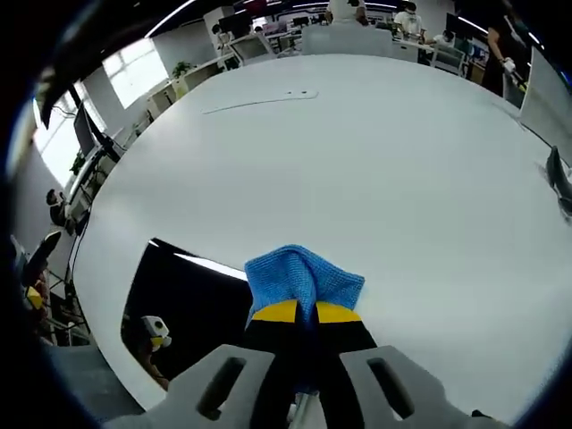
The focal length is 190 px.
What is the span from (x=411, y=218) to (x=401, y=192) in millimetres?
31

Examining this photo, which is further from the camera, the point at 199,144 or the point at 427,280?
the point at 199,144

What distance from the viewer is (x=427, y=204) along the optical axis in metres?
0.155

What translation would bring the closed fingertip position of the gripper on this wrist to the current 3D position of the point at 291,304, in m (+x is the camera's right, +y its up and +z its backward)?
(-0.014, 0.008, 0.031)

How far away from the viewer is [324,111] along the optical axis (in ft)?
0.901

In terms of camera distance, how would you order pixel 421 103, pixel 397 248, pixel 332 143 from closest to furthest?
pixel 397 248, pixel 332 143, pixel 421 103

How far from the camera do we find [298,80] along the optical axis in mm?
393

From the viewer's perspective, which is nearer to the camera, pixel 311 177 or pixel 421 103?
pixel 311 177

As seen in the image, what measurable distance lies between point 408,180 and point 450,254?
89 mm

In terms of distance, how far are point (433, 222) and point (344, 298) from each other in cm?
11.5

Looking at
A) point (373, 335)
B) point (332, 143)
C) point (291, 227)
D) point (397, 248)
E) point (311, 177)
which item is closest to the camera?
point (373, 335)

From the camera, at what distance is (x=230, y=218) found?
187mm

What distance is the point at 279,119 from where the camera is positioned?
282 millimetres

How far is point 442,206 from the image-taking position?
150mm

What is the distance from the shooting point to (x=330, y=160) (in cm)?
20.7

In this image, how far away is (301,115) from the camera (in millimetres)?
276

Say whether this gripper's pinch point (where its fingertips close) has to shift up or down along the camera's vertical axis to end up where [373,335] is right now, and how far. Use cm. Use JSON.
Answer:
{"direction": "down", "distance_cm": 3.0}

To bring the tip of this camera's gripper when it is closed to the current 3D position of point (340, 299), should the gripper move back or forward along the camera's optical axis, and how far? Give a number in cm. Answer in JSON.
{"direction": "back", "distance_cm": 2.0}

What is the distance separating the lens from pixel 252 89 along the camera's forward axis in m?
0.415

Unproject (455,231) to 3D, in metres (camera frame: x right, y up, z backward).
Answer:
(0.154, -0.014, -0.134)

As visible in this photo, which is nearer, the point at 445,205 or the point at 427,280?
the point at 427,280

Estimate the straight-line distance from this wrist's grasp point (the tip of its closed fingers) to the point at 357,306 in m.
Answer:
0.035

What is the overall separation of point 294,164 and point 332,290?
0.497ft

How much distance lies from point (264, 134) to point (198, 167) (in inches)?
4.41

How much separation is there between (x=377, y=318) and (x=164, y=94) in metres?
4.861

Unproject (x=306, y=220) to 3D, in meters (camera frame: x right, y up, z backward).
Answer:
(0.009, -0.002, -0.170)

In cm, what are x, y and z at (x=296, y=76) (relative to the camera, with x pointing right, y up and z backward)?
(0.0, 40.3, -42.4)
